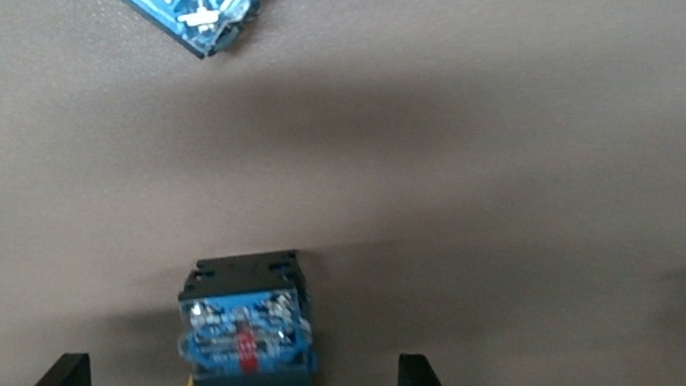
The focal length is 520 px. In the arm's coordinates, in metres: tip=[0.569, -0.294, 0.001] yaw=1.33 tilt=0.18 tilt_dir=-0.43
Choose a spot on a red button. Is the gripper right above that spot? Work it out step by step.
Red button: at (248, 358)
Where the gripper would land: (245, 365)
Error right in the image ~ 0.002 m
Error up in the image ~ 0.011 m
Image right, in the arm's axes = (cos(yaw), sin(yaw)) = (cos(1.33), sin(1.33)) = (0.238, 0.971)
Image up, in the arm's axes = (-sin(yaw), cos(yaw)) = (-0.971, 0.238)
Move = error right * image right + error up * image up = 0.002 * (0.238, 0.971) + 0.011 * (-0.971, 0.238) = (-0.010, 0.005) m
New position = tip + move = (0.569, -0.294) + (-0.010, 0.005) = (0.559, -0.289) m
Distance to move = sqrt((-0.010)**2 + 0.005**2) = 0.011 m
Lined up (within 0.02 m)? 0.011 < 0.02, so yes
